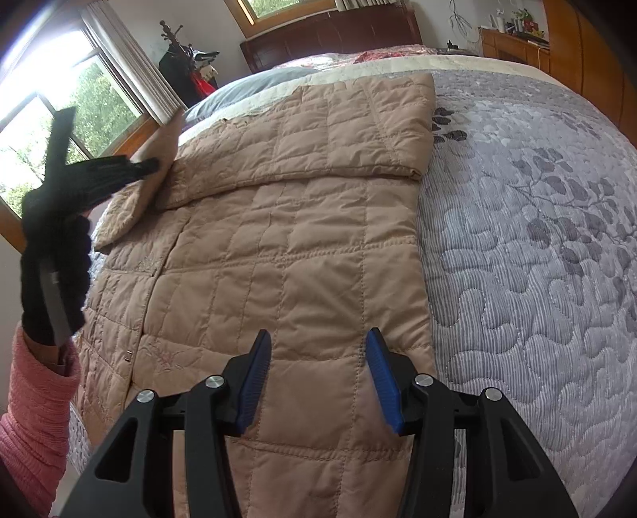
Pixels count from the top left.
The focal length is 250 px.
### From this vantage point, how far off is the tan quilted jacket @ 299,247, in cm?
approx. 16.1 cm

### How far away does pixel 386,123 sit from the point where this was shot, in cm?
approx. 18.8 cm

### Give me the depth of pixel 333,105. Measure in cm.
approx. 24.1 cm

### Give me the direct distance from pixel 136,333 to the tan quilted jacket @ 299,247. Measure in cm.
approx. 18.4 cm

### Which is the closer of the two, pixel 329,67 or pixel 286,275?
pixel 286,275

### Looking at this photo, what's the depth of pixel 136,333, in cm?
approx. 18.5 cm

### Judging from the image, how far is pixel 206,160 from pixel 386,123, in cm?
approx. 23.5 cm

